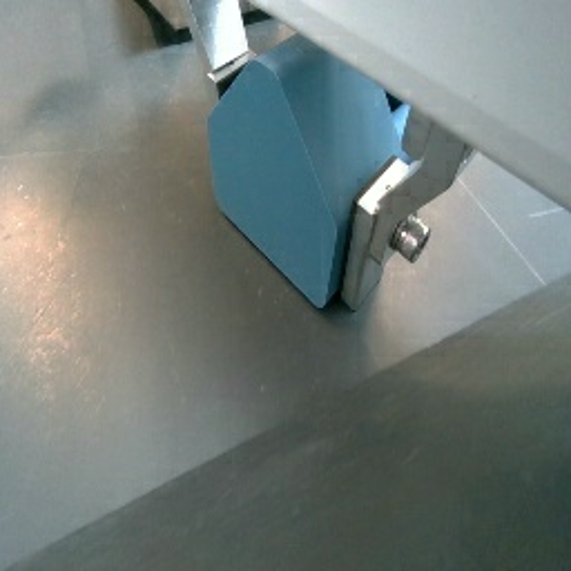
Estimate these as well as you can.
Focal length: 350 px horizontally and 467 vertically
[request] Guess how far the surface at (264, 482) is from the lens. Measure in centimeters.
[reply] About 8.2 centimeters.
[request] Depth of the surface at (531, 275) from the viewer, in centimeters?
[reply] About 14.0 centimeters.
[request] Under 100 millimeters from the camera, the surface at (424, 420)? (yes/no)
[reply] Yes.
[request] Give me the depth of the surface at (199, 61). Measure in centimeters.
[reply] About 21.6 centimeters.
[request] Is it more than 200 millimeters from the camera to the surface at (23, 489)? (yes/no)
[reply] No.
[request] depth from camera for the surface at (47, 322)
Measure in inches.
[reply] About 5.2 inches.
